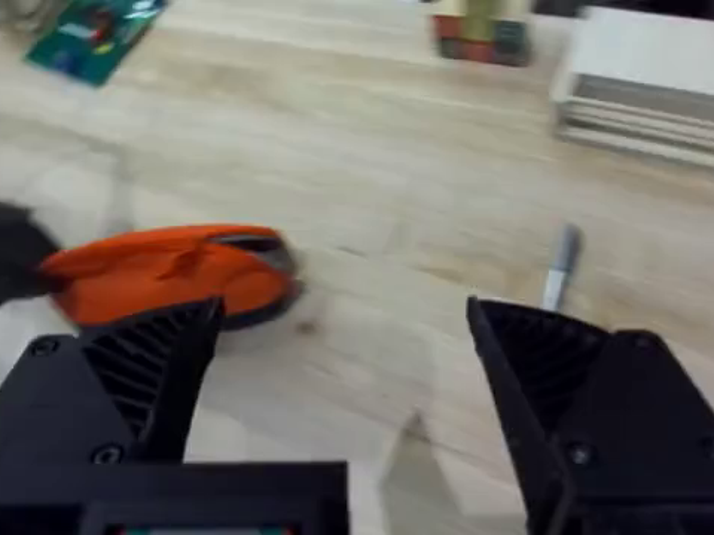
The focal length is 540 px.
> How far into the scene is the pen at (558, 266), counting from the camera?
The camera is 45.5cm from the pen at (558, 266).
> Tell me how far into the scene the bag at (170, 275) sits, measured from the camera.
The bag at (170, 275) sits about 45.0cm away.
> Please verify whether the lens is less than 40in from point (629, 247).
yes
